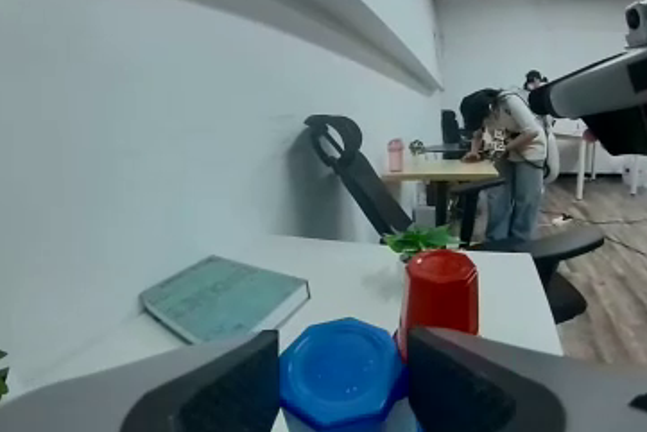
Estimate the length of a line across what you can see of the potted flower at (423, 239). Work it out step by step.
Physical span ≈ 9.3 cm
Edges: (390, 250), (447, 232)
Span in the image = sqrt((447 - 390)^2 + (250 - 232)^2) = 60 px
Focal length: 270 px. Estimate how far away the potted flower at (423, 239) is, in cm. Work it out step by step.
Distance from the camera = focal length * physical span / span in the image = 270 * 9.3 / 60 = 41.9 cm
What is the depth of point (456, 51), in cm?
369.6
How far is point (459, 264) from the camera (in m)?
0.174
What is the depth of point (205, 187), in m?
0.520
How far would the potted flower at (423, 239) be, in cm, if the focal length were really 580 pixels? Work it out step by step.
Distance from the camera = focal length * physical span / span in the image = 580 * 9.3 / 60 = 89.9 cm
